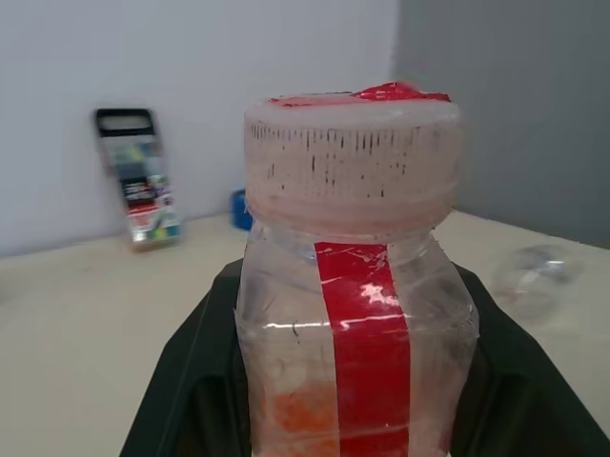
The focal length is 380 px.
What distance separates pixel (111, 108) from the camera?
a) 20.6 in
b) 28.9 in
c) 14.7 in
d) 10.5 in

a

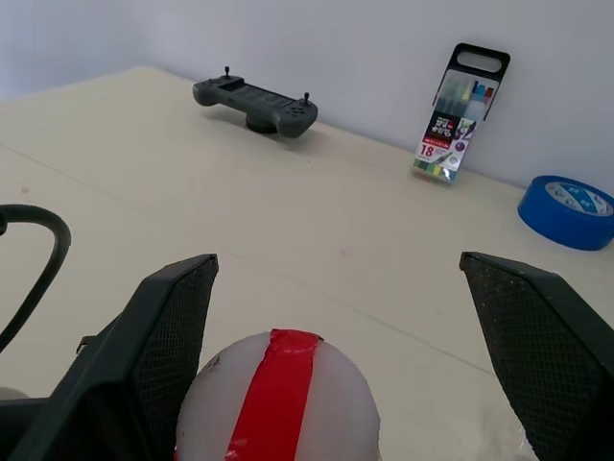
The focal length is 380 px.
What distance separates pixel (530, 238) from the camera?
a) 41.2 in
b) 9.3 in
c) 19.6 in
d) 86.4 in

c

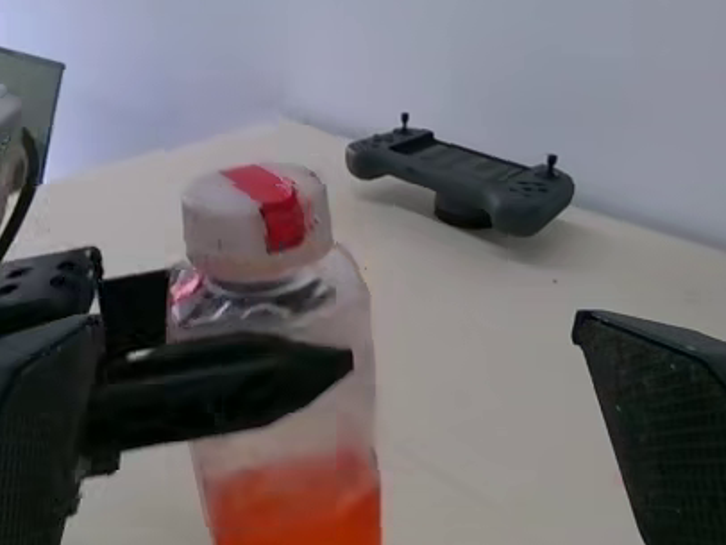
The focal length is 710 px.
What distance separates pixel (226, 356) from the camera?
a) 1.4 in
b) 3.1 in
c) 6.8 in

c

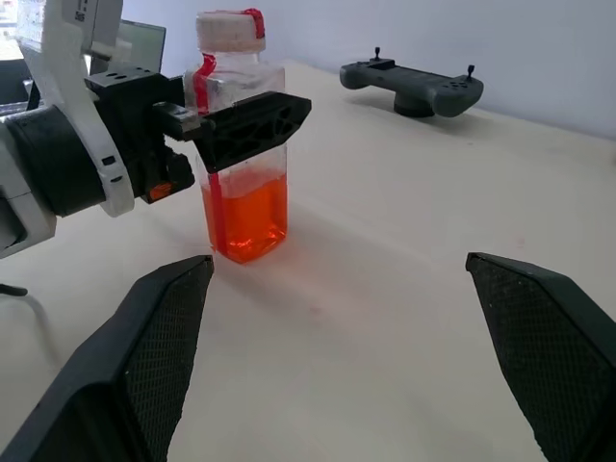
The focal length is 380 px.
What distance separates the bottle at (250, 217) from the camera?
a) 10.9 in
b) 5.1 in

a

